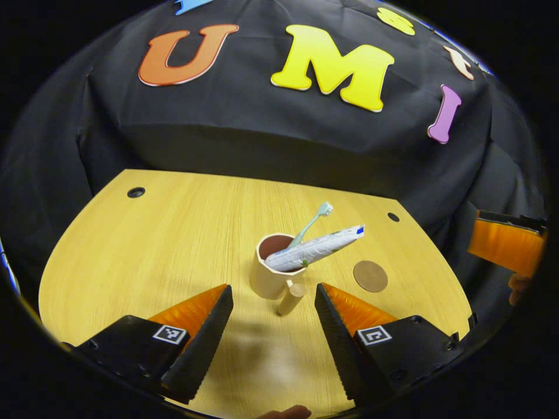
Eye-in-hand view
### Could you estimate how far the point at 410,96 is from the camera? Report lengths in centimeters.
about 39.8 cm

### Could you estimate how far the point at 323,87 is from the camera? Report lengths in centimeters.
about 40.6 cm

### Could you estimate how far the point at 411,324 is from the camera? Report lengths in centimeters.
about 6.2 cm

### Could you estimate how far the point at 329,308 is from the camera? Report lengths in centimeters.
about 10.5 cm

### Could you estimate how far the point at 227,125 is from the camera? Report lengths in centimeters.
about 43.6 cm

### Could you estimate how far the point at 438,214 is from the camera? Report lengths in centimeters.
about 76.9 cm

